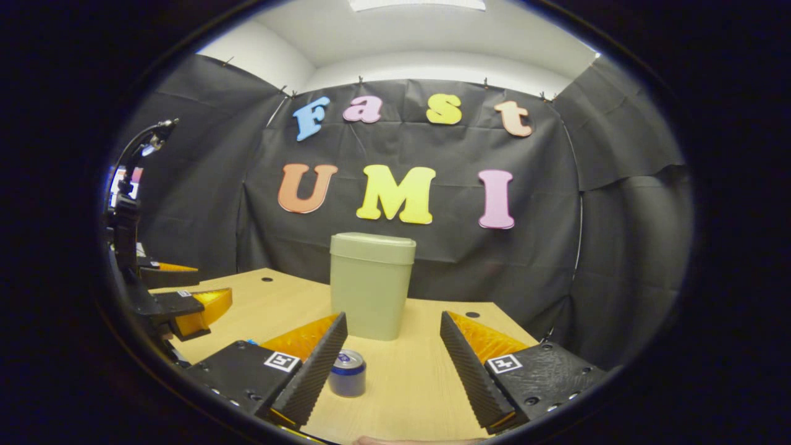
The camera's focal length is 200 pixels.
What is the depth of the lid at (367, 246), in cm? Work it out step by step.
Actual size ≈ 19.5 cm
Edges: (330, 242), (414, 252)
Size in the image = √((414 - 330)² + (252 - 242)²) = 85 px
Depth = focal length × actual size / size in the image = 200 × 19.5 / 85 = 45.9 cm
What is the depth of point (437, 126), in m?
0.895
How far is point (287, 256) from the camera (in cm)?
89.2
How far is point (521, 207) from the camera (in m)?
0.762
